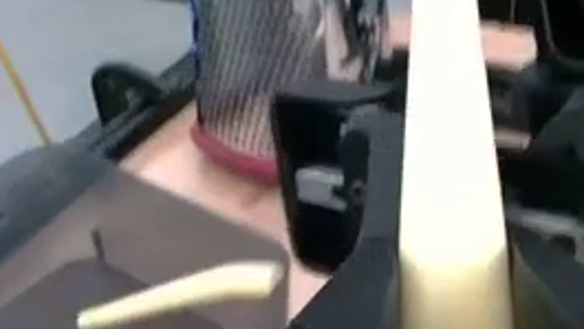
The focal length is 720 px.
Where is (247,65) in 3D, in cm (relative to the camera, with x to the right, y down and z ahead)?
(-2.8, -6.7, 48.5)

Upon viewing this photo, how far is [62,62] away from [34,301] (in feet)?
7.829

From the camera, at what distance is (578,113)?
152mm

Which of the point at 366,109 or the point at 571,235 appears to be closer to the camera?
the point at 571,235

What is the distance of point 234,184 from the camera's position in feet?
1.702

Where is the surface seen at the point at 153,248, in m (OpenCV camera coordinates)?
(-0.077, 0.047, 0.424)

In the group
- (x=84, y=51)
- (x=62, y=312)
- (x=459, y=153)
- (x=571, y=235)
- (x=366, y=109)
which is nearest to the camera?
(x=459, y=153)

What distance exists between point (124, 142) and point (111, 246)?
12.6cm

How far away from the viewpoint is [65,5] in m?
3.117

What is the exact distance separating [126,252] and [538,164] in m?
0.328

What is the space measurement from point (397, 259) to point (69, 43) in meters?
2.897

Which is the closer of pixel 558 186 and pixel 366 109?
pixel 558 186

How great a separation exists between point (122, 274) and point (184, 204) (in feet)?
0.313

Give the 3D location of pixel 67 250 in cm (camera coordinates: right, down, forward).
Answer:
(-13.5, 5.2, 45.9)

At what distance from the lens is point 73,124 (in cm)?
232.7

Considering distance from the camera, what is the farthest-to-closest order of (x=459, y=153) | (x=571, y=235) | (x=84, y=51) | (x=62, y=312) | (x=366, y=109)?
(x=84, y=51) > (x=62, y=312) > (x=366, y=109) > (x=571, y=235) > (x=459, y=153)

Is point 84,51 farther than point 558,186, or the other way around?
point 84,51

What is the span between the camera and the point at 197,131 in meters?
0.550

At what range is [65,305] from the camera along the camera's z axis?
437 millimetres

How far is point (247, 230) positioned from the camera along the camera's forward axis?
14.05 inches

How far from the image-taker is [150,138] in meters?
0.577

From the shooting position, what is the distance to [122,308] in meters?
0.365
